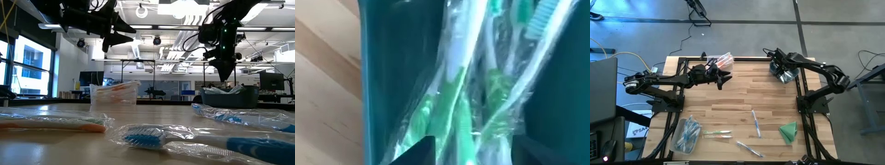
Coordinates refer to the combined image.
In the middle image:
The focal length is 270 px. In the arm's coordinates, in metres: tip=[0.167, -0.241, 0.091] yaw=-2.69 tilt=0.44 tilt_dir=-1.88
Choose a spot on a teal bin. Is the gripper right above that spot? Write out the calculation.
Teal bin: pixel (380, 57)
Where the gripper would land: (442, 125)
Offset right in the picture ≈ -0.034 m
Offset up in the picture ≈ 0.043 m
Picture right, in the arm's axes = (cos(yaw), sin(yaw)) = (cos(-2.69), sin(-2.69)) = (-0.900, -0.436)
Picture up, in the arm's axes = (-sin(yaw), cos(yaw)) = (0.436, -0.900)
Move = offset right × picture right + offset up × picture up = -0.034 × (-0.900, -0.436) + 0.043 × (0.436, -0.900) = (0.049, -0.024) m
Target = tip + move = (0.167, -0.241) + (0.049, -0.024) = (0.216, -0.265) m
Length of the move = √(0.049² + (-0.024)²) = 0.055 m
Lined up (within 0.02 m)? 0.055 ≥ 0.02, so no
